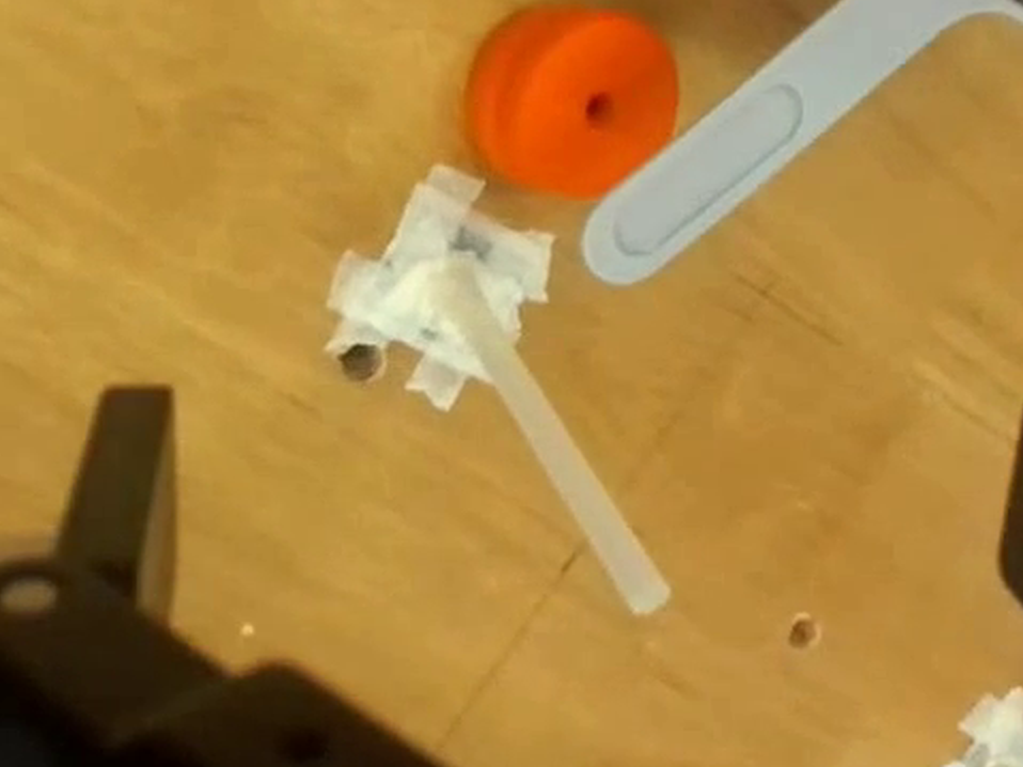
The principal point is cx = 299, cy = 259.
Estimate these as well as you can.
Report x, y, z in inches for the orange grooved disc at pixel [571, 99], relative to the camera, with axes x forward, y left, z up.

[11.8, -2.1, 1.2]

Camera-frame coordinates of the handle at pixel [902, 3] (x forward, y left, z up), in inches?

[10.7, -4.1, 1.8]

